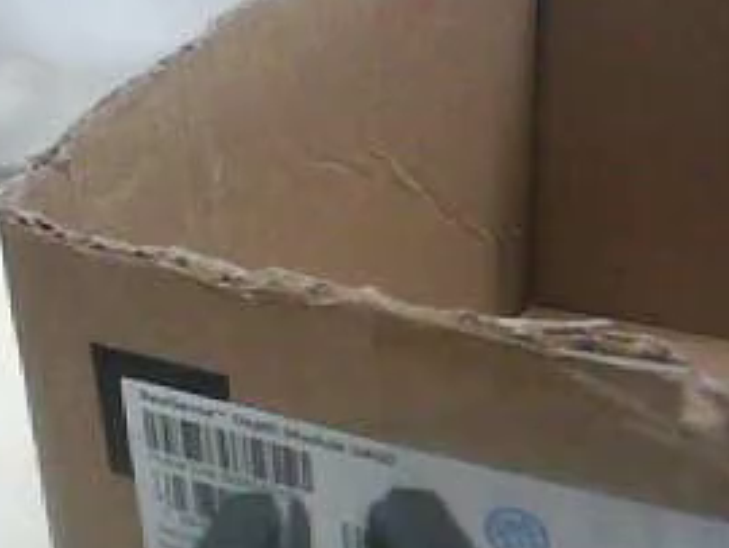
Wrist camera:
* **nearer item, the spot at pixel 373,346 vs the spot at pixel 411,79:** the spot at pixel 373,346
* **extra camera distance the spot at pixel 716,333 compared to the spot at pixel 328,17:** 182 mm
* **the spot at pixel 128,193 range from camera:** 250 mm
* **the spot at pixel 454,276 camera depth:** 437 mm
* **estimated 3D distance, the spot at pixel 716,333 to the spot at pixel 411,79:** 191 mm
